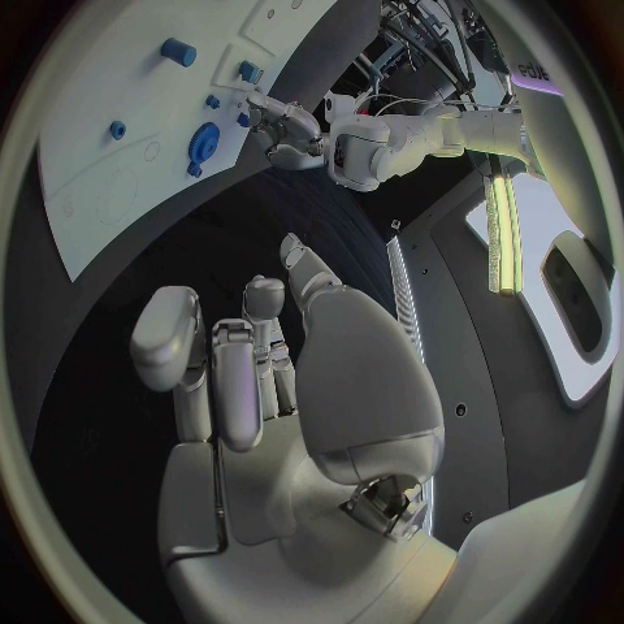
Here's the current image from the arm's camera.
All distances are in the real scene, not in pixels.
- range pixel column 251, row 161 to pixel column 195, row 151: 31.2cm
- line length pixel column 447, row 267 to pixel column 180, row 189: 228.1cm
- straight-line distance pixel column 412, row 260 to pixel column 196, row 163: 258.4cm
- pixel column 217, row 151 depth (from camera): 26.4cm
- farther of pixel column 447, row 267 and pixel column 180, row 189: pixel column 447, row 267
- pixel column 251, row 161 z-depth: 45.5cm
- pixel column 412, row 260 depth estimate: 216.1cm
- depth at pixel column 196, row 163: 21.8cm
